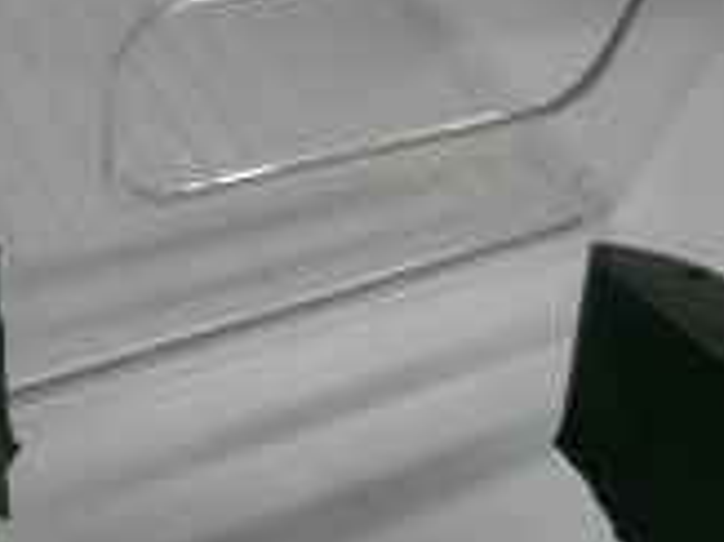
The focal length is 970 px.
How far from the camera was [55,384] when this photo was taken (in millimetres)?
153

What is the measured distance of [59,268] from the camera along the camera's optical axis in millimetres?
169

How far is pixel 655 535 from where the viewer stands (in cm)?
9.8

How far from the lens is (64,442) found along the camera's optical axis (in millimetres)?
146

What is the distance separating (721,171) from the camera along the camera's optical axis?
238 millimetres

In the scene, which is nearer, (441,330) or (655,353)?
(655,353)

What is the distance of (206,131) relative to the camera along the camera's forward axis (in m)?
0.202

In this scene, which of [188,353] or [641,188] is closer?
[188,353]

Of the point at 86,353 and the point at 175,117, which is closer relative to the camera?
the point at 86,353

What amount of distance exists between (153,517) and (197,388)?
0.084ft

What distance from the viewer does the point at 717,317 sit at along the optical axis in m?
0.095

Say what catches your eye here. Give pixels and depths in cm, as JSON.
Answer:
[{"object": "cut-out handle", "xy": [379, 59], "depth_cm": 23.4}]

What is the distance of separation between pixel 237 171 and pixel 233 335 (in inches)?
1.65

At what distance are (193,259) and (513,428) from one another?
6.5cm

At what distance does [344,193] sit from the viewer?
200 mm

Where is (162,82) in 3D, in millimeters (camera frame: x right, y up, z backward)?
(-44, 40, -209)

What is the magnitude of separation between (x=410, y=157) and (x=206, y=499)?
0.095 meters

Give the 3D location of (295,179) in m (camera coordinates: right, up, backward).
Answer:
(-0.014, 0.018, -0.199)
